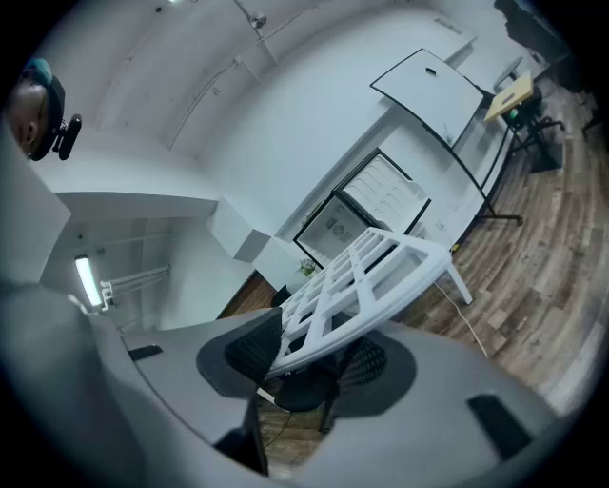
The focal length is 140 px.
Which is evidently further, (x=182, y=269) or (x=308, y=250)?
(x=182, y=269)

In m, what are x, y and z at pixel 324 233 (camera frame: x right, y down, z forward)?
(0.147, -0.067, 1.048)

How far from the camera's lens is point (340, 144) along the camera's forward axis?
1104 millimetres

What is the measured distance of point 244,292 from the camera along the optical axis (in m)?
1.750

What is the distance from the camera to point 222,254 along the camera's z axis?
1.624 meters

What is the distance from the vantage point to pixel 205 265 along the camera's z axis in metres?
1.740

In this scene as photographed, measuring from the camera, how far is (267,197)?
134.9 cm

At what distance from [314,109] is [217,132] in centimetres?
128.4

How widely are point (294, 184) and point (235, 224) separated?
66.3 centimetres

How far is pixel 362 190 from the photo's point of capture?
2.262 feet

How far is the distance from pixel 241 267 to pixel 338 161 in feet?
4.864

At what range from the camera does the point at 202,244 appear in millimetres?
1716

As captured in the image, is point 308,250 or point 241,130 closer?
point 308,250

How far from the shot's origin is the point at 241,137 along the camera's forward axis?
1.351 m

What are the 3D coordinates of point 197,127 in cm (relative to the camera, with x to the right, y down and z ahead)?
(-130.8, -139.7, 122.0)

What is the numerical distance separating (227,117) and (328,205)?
187.2 centimetres

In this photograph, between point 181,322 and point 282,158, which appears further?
point 181,322
